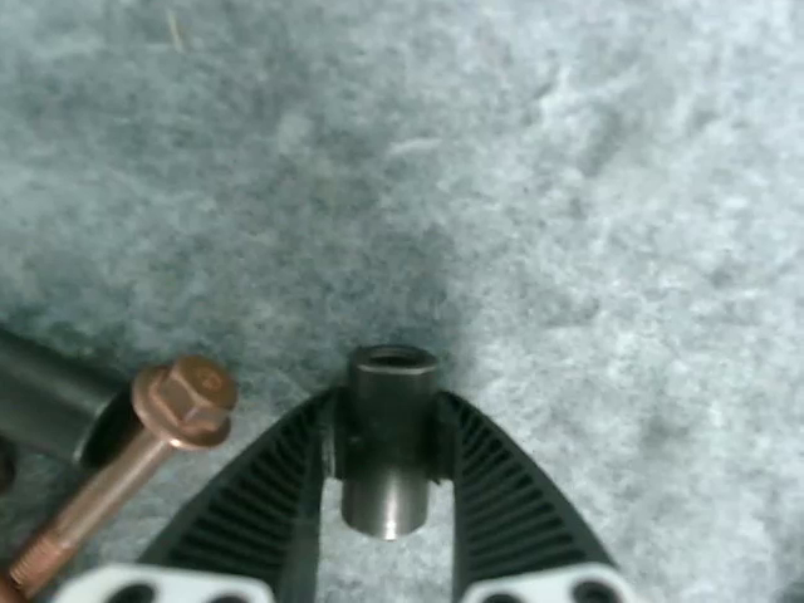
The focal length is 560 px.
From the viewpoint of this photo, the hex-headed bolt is 4 inches away.
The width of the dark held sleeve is 1 inch.
